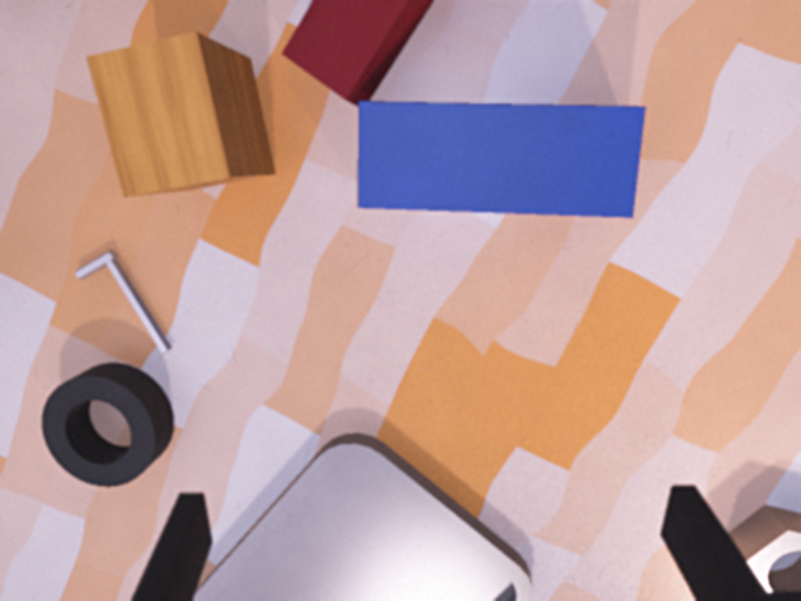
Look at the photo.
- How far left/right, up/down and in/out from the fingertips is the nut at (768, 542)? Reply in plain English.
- To touch the nut at (768, 542), the robot must shift its gripper 0.149 m right, 0.098 m down and 0.083 m forward.
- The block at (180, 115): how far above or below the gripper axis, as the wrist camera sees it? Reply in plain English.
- Viewed through the wrist-mounted camera, the block at (180, 115) is displaced vertically from the gripper's boresight by 0.072 m up.
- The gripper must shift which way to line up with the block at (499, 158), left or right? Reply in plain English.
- To line up with the block at (499, 158), the gripper must shift right.
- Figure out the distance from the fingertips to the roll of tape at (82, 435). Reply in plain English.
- Distance from the claw tips to the roll of tape at (82, 435) is estimated at 0.222 m.
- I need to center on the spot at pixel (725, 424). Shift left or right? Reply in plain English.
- Relative to my fingers, the spot at pixel (725, 424) is on my right.
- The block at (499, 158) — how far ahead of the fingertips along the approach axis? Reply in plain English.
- Counting only the direction the gripper points, the block at (499, 158) is ahead of the jaw tips by 0.113 m.
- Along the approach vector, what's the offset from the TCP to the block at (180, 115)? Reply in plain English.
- To be level with the block at (180, 115), the gripper must still advance 0.112 m.
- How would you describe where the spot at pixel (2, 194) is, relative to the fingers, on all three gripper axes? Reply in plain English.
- The displacement from the fingertips to the spot at pixel (2, 194) in the end-effector frame is 0.188 m left, 0.030 m up and 0.170 m forward.
